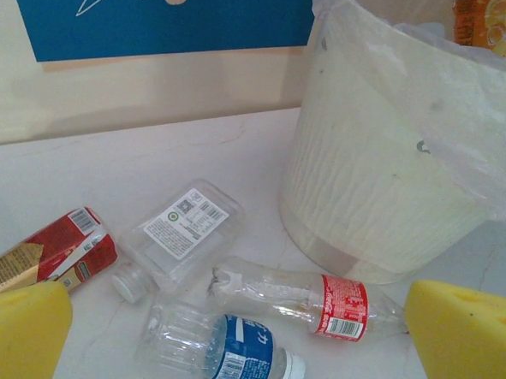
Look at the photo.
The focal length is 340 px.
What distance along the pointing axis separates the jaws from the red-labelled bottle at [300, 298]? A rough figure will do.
Approx. 7 inches

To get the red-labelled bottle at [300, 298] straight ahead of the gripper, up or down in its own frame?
Down

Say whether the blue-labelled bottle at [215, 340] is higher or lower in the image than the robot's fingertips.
Lower

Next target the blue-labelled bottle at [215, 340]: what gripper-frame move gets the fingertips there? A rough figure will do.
Left: 1 inch / down: 8 inches / forward: 6 inches

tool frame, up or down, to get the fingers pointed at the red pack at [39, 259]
Down

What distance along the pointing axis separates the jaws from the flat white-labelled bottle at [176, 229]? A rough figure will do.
Approx. 10 inches

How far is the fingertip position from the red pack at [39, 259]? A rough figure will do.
Approx. 12 inches

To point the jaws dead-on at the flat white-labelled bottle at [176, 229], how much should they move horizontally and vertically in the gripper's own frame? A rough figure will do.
Left: 3 inches / down: 6 inches

